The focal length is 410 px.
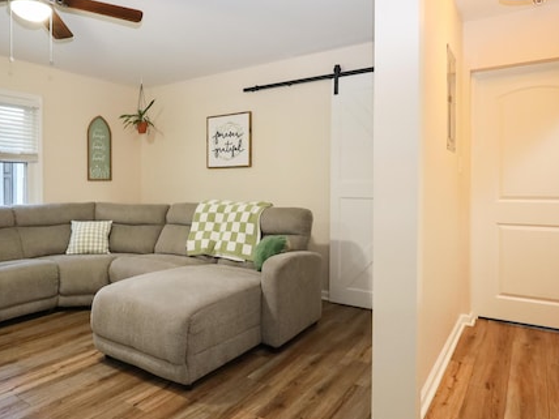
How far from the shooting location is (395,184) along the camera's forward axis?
1651 mm

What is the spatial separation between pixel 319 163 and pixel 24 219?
9.28 feet

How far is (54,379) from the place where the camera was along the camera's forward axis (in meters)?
2.09

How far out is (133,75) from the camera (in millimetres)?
4462

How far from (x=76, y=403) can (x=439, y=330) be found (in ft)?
6.32

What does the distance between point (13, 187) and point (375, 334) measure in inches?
154

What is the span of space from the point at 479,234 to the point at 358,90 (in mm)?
1544

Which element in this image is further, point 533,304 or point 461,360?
point 533,304

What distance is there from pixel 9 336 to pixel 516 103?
405 centimetres

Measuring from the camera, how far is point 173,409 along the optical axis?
6.09ft

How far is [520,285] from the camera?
10.7 ft

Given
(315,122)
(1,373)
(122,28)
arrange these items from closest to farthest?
(1,373)
(122,28)
(315,122)

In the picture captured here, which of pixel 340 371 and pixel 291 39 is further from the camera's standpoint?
pixel 291 39

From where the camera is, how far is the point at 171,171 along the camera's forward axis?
485 centimetres

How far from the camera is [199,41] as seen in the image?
11.5 ft

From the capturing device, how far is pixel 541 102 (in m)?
3.18

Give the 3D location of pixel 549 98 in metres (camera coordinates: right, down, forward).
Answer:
(1.88, -0.77, 3.15)

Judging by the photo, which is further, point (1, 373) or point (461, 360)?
point (461, 360)

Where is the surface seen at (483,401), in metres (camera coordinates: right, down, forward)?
(1.00, 0.95, 2.07)

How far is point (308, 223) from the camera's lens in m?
3.36

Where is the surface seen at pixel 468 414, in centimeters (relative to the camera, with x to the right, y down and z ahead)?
(87, 96, 194)

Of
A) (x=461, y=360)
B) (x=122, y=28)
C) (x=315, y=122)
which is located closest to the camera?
(x=461, y=360)

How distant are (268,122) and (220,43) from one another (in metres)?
0.90
